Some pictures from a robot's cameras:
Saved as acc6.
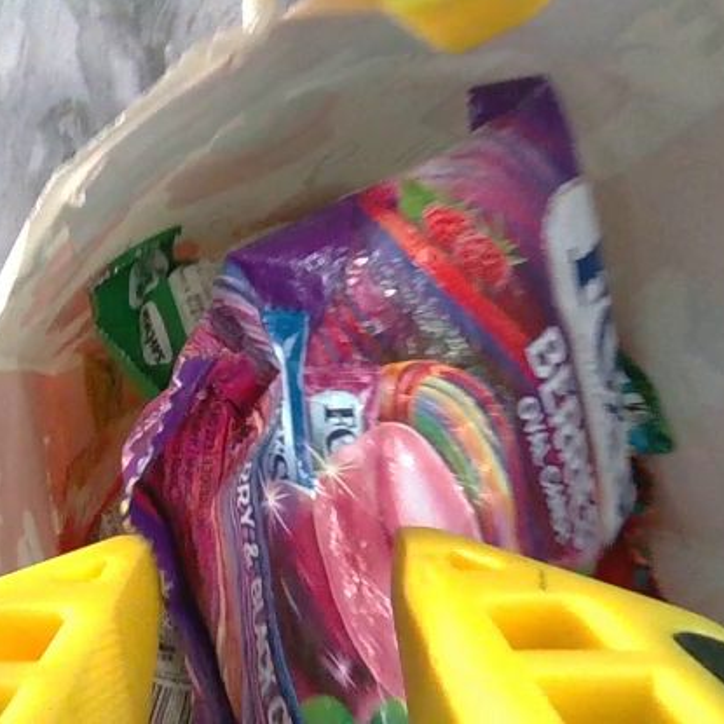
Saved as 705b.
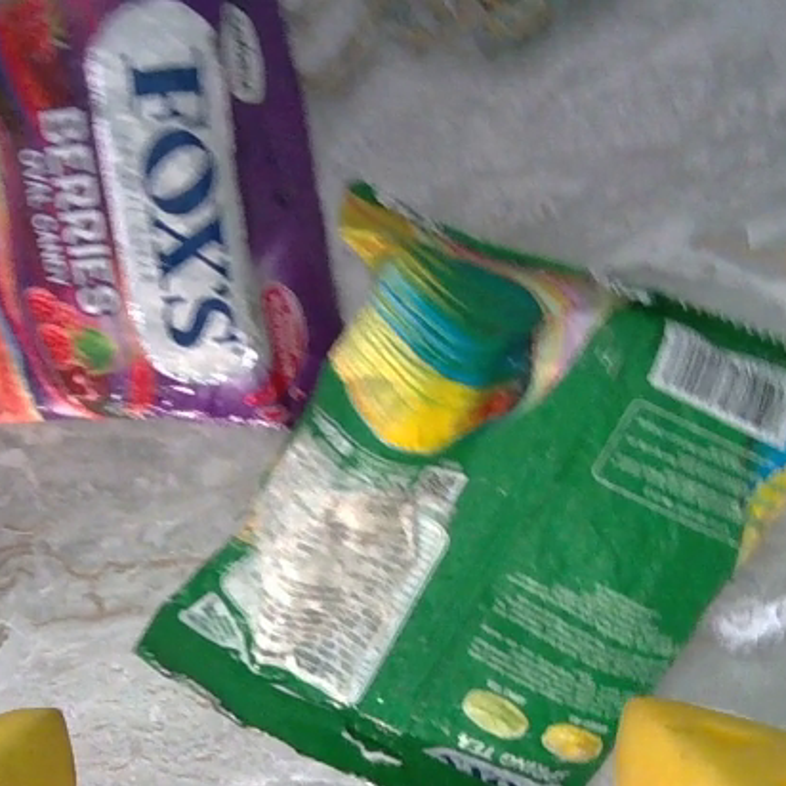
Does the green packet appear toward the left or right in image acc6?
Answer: Left.
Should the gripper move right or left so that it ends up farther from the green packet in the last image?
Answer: Left.
